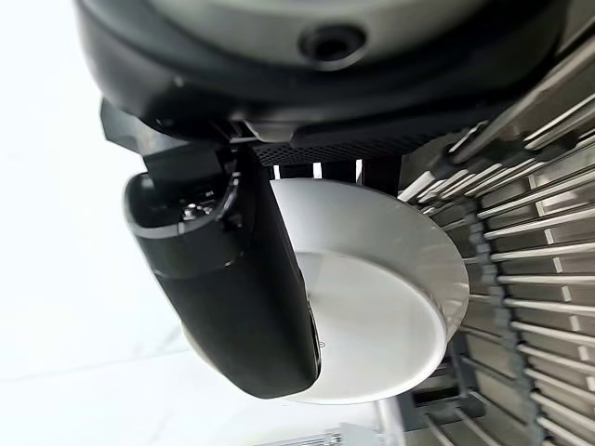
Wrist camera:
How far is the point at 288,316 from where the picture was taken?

The point at 288,316 is at a depth of 7.3 cm.

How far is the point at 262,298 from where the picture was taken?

The point at 262,298 is at a depth of 6.7 cm.

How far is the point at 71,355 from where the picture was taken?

The point at 71,355 is at a depth of 44.4 cm.

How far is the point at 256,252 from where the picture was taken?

The point at 256,252 is at a depth of 6.2 cm.

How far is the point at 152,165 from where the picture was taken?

The point at 152,165 is at a depth of 5.7 cm.

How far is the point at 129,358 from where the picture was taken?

The point at 129,358 is at a depth of 44.0 cm.

